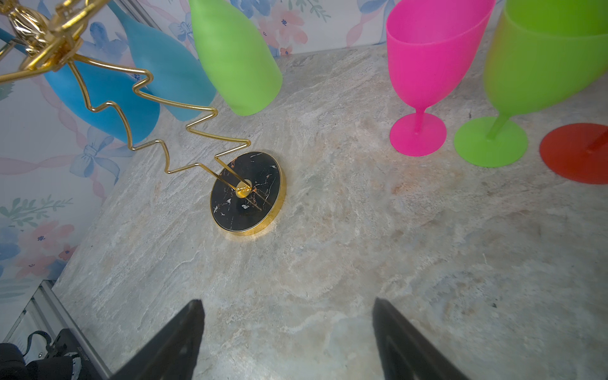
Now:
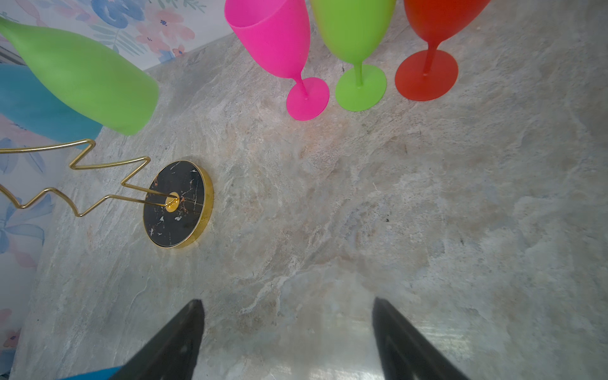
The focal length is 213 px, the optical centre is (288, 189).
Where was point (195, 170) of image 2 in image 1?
[275, 166]
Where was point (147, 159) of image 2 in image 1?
[248, 142]
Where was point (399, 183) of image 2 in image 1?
[520, 268]
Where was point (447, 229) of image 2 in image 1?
[588, 356]
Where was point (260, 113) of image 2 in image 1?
[357, 132]
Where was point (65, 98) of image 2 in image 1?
[209, 64]
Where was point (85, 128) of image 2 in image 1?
[202, 96]
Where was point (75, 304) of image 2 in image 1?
[125, 246]
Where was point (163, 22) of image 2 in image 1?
[284, 22]
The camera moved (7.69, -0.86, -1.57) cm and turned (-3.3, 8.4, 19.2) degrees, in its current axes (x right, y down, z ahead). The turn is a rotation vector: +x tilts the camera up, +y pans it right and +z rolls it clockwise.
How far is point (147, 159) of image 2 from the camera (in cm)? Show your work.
Match in image 1: (248, 142)
Lens distortion: small
Corrected for the turn = (248, 142) rotated by (3.3, -8.4, -19.2) degrees = (198, 149)
Disparity in x = 198 - 147 = 51 px
Pixels from centre = 198 - 288 = -90 px
Depth = (focal length * move right - pixels from centre * move ahead) / disparity = (213 * 7.69 - (-90) * (-1.57)) / 51 = (1637.97 - 141.3) / 51 = 1496.67 / 51 = 29.3 cm
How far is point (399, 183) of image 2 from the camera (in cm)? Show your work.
Match in image 1: (520, 268)
Lens distortion: small
Corrected for the turn = (520, 268) rotated by (3.3, -8.4, -19.2) degrees = (468, 181)
Disparity in x = 468 - 399 = 69 px
Pixels from centre = 468 - 288 = 180 px
Depth = (focal length * move right - pixels from centre * move ahead) / disparity = (213 * 7.69 - 180 * (-1.57)) / 69 = (1637.97 - (-282.6)) / 69 = 1920.57 / 69 = 27.8 cm
